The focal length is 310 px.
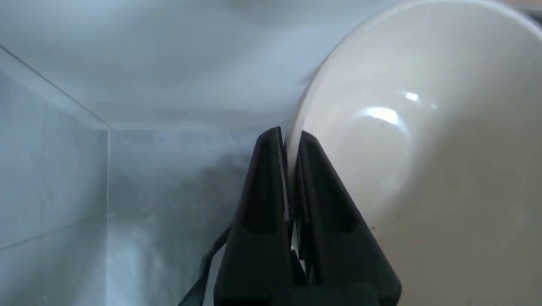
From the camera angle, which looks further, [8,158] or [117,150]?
[117,150]

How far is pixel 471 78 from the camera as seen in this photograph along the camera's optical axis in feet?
0.51

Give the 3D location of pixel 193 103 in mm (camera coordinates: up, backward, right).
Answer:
(82, -515, -130)

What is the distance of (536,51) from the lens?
13.3 cm

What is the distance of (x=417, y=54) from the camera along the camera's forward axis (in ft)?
0.49

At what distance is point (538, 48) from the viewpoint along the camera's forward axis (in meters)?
0.13

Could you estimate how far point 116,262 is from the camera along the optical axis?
2.692 ft

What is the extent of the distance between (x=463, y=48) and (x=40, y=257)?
57.6cm

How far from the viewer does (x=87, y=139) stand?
2.143 feet

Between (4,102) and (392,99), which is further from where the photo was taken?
(4,102)

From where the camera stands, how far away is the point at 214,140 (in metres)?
0.90

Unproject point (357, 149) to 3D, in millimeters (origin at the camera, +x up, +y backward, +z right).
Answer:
(2, -169, 47)

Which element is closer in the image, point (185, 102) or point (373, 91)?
point (373, 91)

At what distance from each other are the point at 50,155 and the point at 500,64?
56.8 centimetres

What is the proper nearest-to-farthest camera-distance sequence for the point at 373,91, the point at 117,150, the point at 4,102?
the point at 373,91 → the point at 4,102 → the point at 117,150

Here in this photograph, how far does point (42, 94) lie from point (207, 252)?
607 mm

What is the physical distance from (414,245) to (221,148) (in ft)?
2.53

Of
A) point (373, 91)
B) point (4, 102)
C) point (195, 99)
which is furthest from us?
point (195, 99)

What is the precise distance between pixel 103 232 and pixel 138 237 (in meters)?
0.09

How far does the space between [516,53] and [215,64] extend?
0.884 ft

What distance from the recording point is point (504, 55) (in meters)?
0.14

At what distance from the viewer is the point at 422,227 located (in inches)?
6.76

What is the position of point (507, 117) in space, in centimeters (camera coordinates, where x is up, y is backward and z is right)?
(1.8, -15.6, 11.9)
